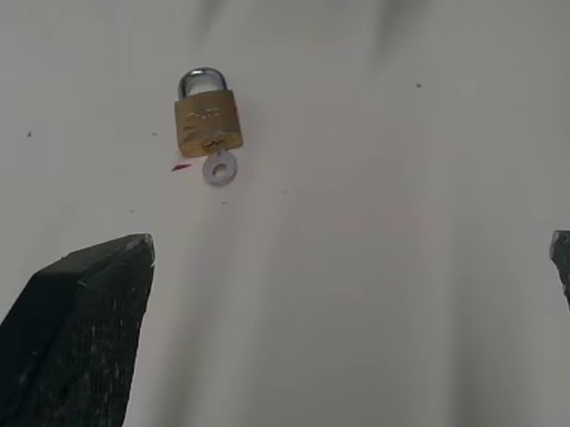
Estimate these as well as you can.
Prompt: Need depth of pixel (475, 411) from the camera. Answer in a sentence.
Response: The distance from the camera to pixel (475, 411) is 16.2 cm.

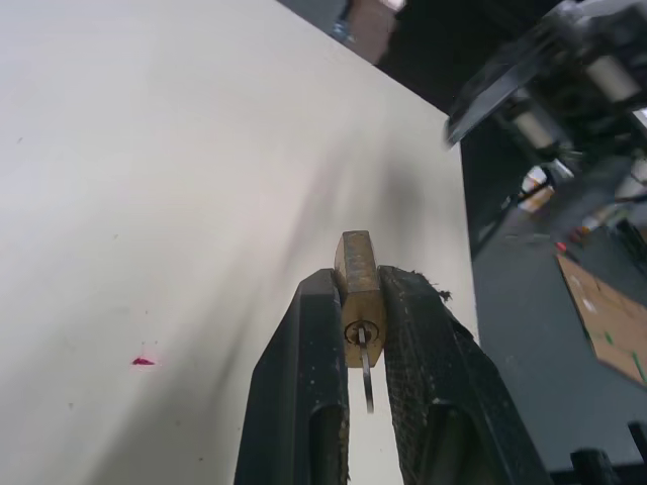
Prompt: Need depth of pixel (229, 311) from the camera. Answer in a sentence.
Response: The distance from the camera to pixel (229, 311) is 17.9 cm.

